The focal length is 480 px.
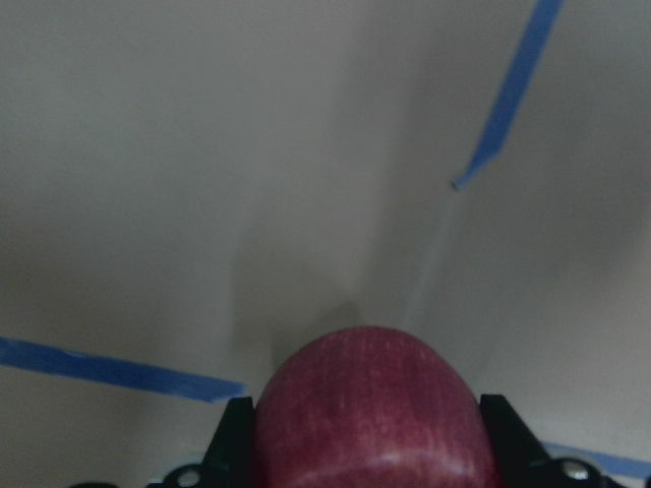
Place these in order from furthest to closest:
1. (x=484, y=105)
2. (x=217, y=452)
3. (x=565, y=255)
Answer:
(x=565, y=255), (x=484, y=105), (x=217, y=452)

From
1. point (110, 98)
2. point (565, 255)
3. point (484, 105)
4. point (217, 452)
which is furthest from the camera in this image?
point (565, 255)

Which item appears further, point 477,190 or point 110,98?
point 477,190

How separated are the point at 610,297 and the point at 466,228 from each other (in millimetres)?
78

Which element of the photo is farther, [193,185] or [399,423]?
[193,185]

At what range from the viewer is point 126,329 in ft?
0.549

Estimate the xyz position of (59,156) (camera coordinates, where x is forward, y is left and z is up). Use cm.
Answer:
(14.7, 8.5, 2.7)

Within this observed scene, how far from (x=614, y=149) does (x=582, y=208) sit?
0.083ft

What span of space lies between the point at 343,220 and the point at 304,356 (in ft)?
0.171

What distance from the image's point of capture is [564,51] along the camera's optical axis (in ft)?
0.551

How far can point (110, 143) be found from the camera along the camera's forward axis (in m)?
0.149

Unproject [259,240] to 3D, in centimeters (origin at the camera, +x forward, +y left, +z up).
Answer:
(16.7, 2.6, 0.1)

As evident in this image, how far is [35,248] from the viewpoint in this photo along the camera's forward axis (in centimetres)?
15.4

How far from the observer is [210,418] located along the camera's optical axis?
184 mm

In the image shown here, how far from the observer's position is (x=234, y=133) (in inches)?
6.09

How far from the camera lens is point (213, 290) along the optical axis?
0.169m

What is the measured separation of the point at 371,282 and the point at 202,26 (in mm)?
103

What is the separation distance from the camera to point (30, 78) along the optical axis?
0.139 m

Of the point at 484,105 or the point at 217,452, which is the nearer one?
the point at 217,452

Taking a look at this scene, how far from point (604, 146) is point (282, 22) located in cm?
12.9

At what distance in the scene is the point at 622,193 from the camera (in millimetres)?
190

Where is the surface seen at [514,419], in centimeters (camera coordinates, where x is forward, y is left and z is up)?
(12.8, -4.8, -4.7)

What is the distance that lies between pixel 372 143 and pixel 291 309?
0.220 feet
